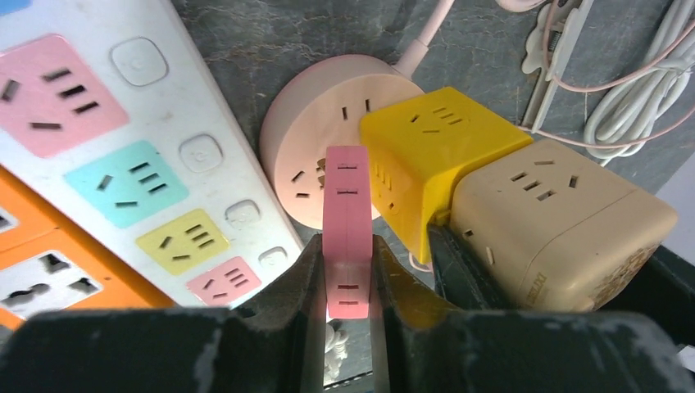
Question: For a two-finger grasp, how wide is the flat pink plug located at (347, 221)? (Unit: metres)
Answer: about 0.017 m

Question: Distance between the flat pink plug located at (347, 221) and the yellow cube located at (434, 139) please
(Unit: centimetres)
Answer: about 5.7 cm

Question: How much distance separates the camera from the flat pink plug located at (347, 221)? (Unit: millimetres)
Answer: about 128 mm

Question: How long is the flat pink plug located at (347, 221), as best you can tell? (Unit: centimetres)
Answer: about 7.0 cm

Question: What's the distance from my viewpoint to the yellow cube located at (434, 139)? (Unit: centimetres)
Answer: about 15.5 cm

